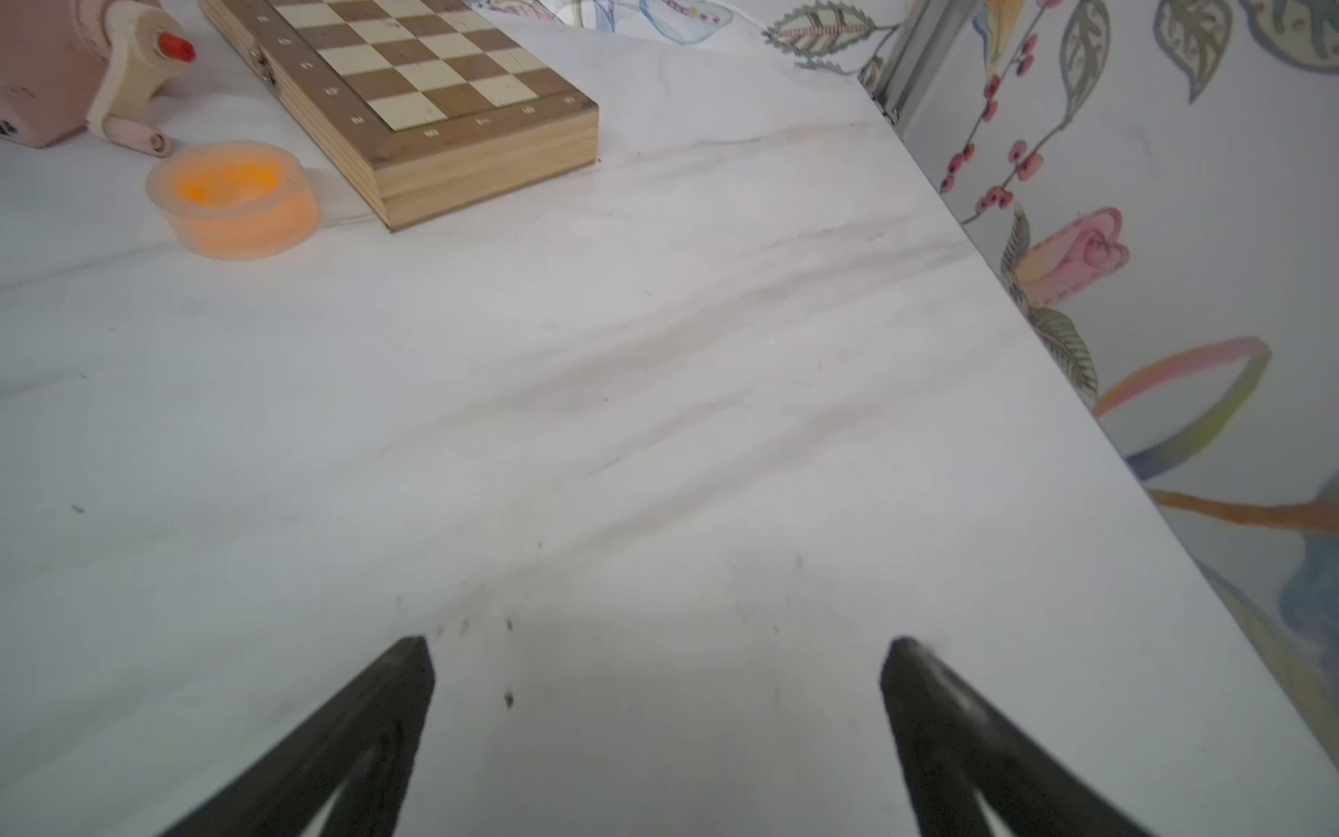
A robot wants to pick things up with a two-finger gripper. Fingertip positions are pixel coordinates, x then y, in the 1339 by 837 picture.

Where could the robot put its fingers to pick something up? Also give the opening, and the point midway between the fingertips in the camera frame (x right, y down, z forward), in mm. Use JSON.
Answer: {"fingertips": [[144, 222], [329, 191]], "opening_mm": 67, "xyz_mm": [-180, -80, 205]}

